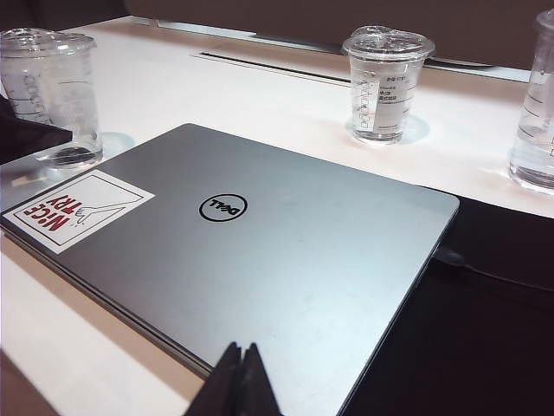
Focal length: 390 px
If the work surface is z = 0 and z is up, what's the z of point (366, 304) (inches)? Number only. 0.8
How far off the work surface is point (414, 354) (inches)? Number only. 0.0
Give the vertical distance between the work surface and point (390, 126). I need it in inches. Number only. 0.9
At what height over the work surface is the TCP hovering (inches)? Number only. 4.9
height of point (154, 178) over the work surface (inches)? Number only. 0.8
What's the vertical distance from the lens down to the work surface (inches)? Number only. 8.2
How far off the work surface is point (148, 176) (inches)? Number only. 0.8
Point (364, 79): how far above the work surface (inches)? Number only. 3.0
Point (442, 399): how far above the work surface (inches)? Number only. 0.0
